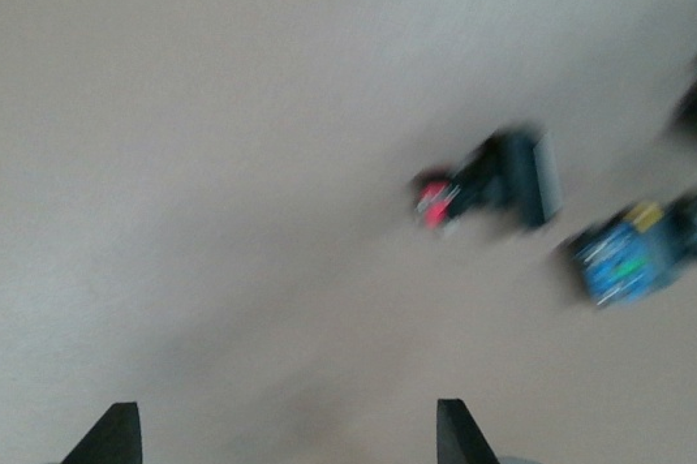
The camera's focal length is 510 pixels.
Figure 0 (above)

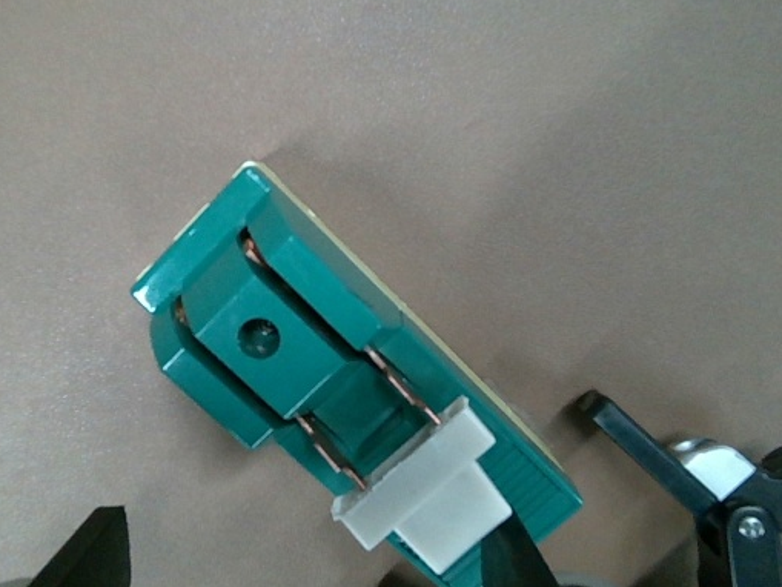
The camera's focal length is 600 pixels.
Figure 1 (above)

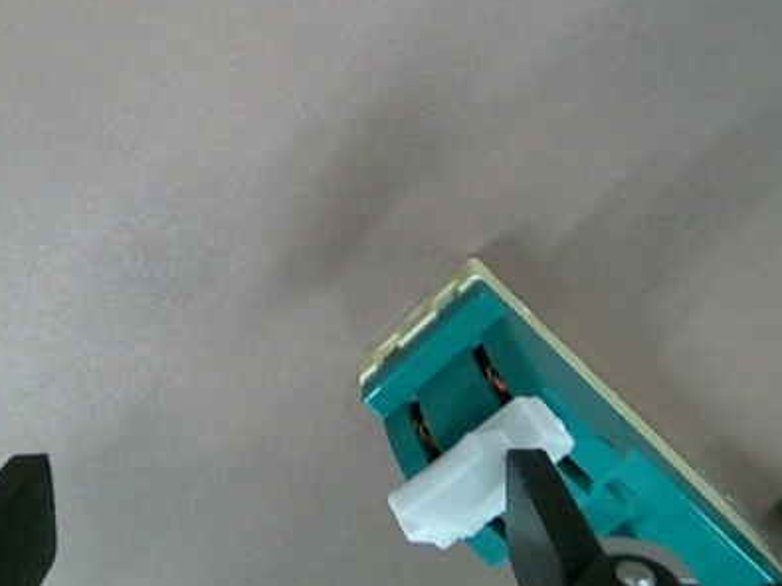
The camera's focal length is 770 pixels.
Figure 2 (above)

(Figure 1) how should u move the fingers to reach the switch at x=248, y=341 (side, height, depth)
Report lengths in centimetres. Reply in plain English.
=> For the tool tip to get to the switch at x=248, y=341, move it 0.9 centimeters left, 5.5 centimeters up and 3.4 centimeters back.
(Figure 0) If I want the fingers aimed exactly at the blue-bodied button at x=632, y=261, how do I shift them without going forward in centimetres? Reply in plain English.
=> Along its own axes, the gripper should go toward the blue-bodied button at x=632, y=261 by 16.4 centimeters right and 3.2 centimeters up.
